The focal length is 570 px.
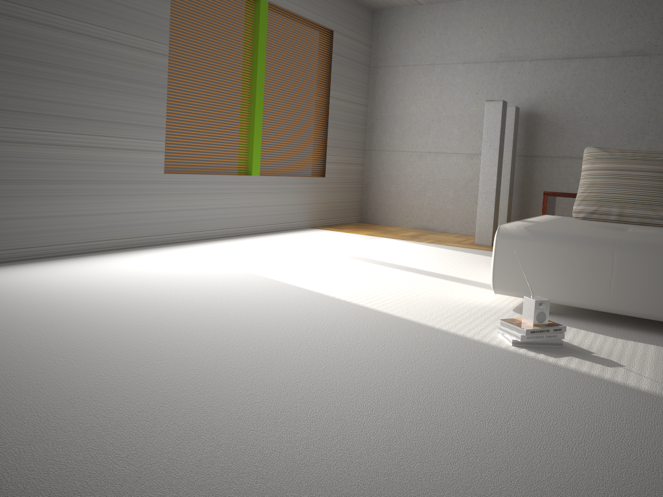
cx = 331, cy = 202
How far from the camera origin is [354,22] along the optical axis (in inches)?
314

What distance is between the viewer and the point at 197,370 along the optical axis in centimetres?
225

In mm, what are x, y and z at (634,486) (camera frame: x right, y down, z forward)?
(835, 783, 1580)

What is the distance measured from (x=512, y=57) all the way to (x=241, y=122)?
362 centimetres

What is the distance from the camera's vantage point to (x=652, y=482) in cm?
161

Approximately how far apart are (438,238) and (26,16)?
4.97 m

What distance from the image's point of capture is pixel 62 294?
3.31 metres

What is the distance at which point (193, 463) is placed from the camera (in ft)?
5.15

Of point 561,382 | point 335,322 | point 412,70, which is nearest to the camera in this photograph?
point 561,382

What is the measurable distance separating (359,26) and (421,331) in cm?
602

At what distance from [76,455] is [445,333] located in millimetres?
1895

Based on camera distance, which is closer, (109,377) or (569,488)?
(569,488)

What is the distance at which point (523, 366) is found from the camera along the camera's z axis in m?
2.52

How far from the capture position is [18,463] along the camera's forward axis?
1.52m

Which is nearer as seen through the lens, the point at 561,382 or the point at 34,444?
the point at 34,444

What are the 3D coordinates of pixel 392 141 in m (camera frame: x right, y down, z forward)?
(0.88, -0.89, 8.32)

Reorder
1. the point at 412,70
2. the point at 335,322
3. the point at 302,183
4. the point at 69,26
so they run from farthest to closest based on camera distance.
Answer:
the point at 412,70 → the point at 302,183 → the point at 69,26 → the point at 335,322

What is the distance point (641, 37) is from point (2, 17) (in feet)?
21.2

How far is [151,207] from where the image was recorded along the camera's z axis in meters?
5.18

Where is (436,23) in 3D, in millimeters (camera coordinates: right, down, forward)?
(1455, -2479, 7916)

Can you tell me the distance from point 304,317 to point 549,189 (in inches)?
199

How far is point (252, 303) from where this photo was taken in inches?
132

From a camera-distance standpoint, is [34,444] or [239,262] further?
[239,262]
